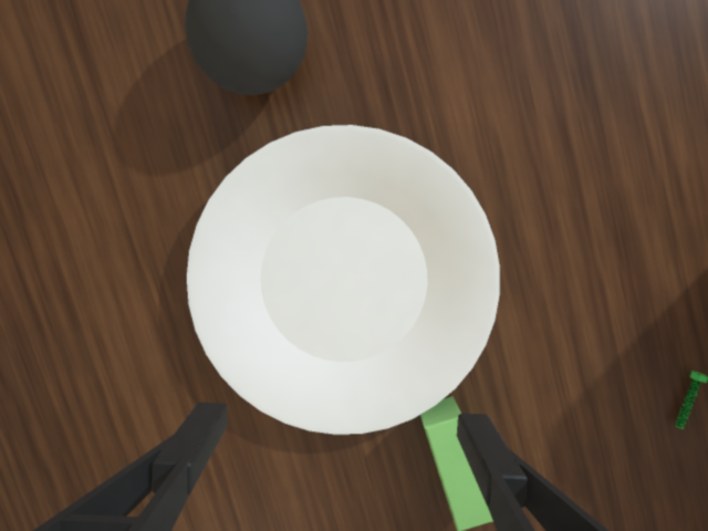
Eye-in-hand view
whats closer to the camera the ball at <247, 42> or pixel <117, 344>
Reply in plain English.
Comparing the ball at <247, 42> with pixel <117, 344>, the nearer to the camera is the ball at <247, 42>.
Which object, the block at <454, 466> or pixel <227, 62>, has more distance to the camera? Reply in plain English.
Comparing how far the block at <454, 466> and pixel <227, 62> are from the camera, the farther is the block at <454, 466>.
Tell me the distance between the camera and the plate at <343, 279>. Reply in plain English.
Along the camera's viewing axis, the plate at <343, 279> is 28.3 centimetres out.
